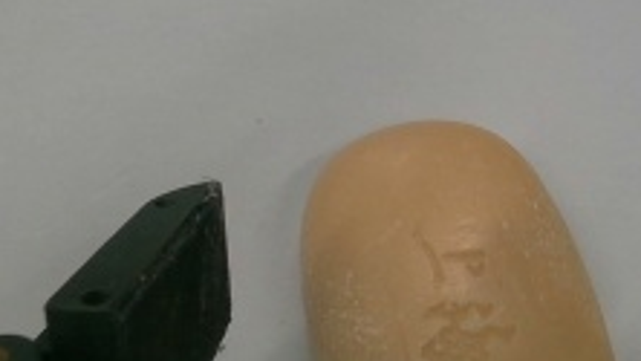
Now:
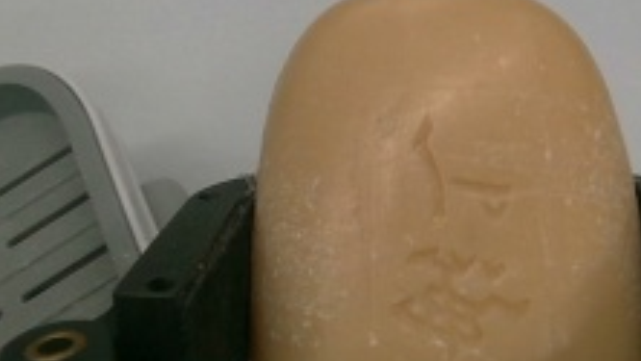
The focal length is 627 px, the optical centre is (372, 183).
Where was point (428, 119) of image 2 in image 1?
moved
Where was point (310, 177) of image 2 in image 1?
moved
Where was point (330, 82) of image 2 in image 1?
moved
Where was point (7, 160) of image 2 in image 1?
out of view
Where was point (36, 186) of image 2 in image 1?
out of view
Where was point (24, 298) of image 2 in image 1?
out of view
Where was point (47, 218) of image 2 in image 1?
out of view
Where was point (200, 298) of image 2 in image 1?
on the gripper
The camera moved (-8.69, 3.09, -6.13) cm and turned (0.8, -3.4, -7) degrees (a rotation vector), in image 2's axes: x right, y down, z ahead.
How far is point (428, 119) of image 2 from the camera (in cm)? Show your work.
Match in image 1: it moved, so can't triangulate
Depth ≈ 7.8 cm
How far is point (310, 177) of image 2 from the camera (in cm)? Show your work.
Match in image 1: it moved, so can't triangulate
Depth ≈ 8.0 cm
